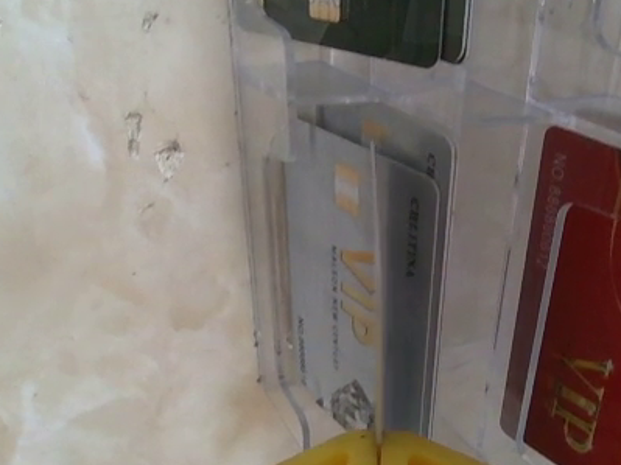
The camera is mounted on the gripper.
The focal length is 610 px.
<question>Give me the depth of the surface at (276, 367). Tell me briefly.</question>
<answer>Maybe 18.8 centimetres.</answer>
<question>What's the camera's distance to the surface at (154, 227)? Tell me briefly.</question>
<answer>Depth: 15.7 centimetres.</answer>
<question>What is the true 3D distance from the surface at (542, 104) to the surface at (210, 188)? Tell me briefly.</question>
<answer>About 9.7 centimetres.</answer>
<question>Would you say the surface at (392, 381) is behind the surface at (542, 104), depth-wise, from the camera's view? Reply YES or NO.</question>
<answer>NO</answer>
<question>What is the depth value of the surface at (112, 61)? Tell me briefly.</question>
<answer>Roughly 13.7 centimetres.</answer>
